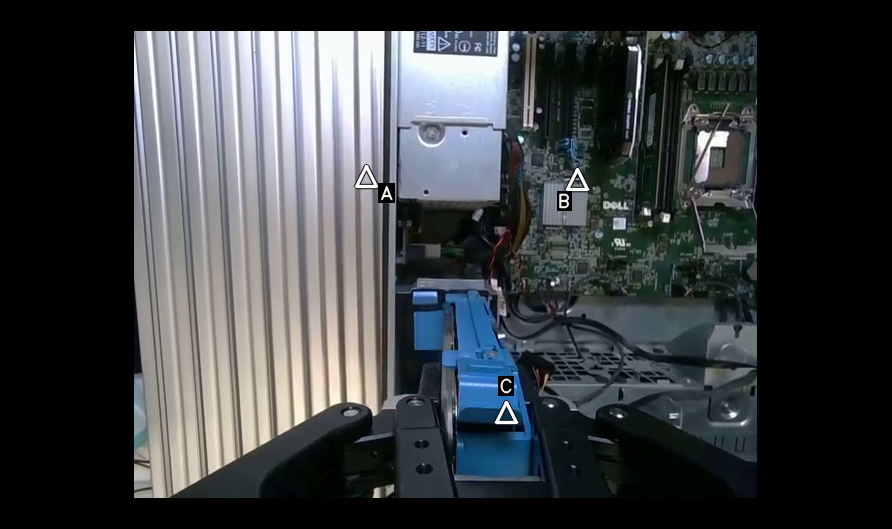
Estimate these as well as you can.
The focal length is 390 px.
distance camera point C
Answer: 108 mm
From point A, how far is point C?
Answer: 342 mm
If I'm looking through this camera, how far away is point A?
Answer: 404 mm
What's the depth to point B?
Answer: 376 mm
